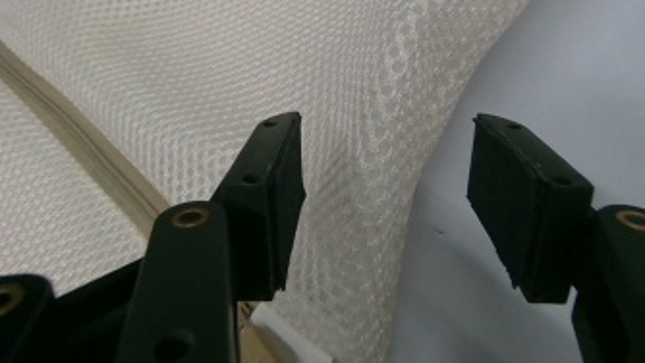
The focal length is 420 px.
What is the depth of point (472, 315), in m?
0.119
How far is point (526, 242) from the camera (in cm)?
7.6
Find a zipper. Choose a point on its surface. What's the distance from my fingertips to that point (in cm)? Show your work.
Where the fingertips would meet: at (383, 155), depth ~ 11.2 cm
Zipper: at (103, 161), depth ~ 17.0 cm
Forward = object depth - fingertip depth = 17.0 - 11.2 = 5.8 cm
Right of the fingertips ~ -11.0 cm
Down from the fingertips ~ 0.6 cm
Distance = sqrt(forward**2 + right**2 + down**2) = sqrt(5.8**2 + (-11.0)**2 + 0.6**2) = 12.4 cm
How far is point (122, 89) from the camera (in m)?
0.180
